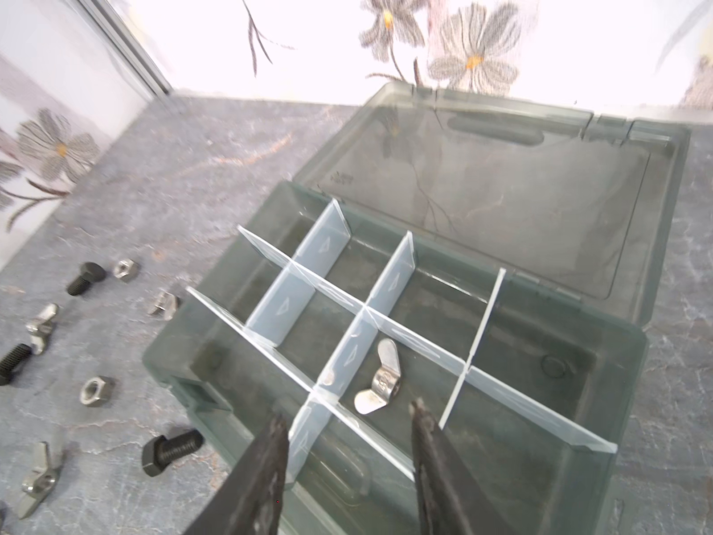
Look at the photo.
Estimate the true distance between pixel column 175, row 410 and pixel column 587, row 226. 38.7cm
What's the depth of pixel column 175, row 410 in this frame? I'd estimate 27.3cm.
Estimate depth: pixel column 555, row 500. Roughly 18.5cm from the viewpoint.
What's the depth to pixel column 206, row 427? I'd estimate 21.3cm.
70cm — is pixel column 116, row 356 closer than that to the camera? Yes.
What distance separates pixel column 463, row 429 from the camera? Close to 21.3cm.
